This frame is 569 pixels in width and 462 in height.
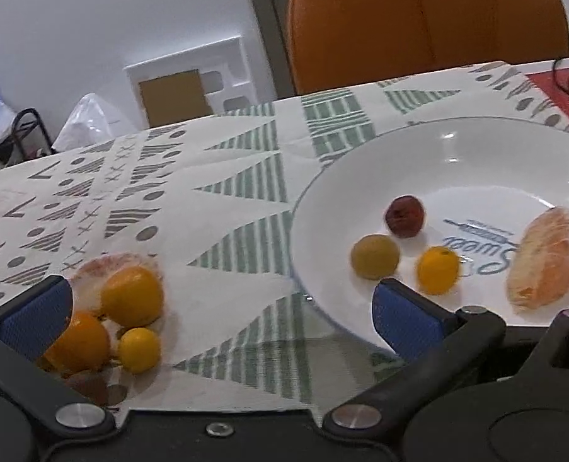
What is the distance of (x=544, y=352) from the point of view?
0.074 meters

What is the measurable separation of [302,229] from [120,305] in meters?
0.113

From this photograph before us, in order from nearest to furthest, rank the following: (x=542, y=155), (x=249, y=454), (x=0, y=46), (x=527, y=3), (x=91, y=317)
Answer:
(x=249, y=454), (x=91, y=317), (x=542, y=155), (x=527, y=3), (x=0, y=46)

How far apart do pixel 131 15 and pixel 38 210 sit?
1389mm

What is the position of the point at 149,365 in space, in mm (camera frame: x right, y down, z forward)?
(-72, 75, 243)

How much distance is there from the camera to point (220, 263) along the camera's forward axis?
30.3cm

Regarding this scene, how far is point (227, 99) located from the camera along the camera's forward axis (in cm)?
170.7

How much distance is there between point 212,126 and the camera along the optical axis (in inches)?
19.36

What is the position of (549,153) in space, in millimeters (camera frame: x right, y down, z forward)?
(176, -44, 272)

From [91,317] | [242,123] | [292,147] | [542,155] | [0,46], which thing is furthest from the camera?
[0,46]

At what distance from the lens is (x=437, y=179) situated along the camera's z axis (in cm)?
30.8

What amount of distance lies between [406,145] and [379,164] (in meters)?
0.026

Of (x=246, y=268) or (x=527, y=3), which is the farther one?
(x=527, y=3)

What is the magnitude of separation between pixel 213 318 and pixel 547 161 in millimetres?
232

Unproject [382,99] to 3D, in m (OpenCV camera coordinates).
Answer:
(0.100, -0.129, 0.454)

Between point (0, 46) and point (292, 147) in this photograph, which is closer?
point (292, 147)

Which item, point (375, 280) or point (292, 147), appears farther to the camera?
point (292, 147)

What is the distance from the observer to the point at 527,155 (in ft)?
0.926

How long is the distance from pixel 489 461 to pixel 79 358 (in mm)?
232

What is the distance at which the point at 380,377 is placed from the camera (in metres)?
0.216

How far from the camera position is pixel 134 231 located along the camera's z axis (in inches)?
13.85

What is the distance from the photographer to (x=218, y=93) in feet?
5.553

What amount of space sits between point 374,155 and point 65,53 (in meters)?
1.714
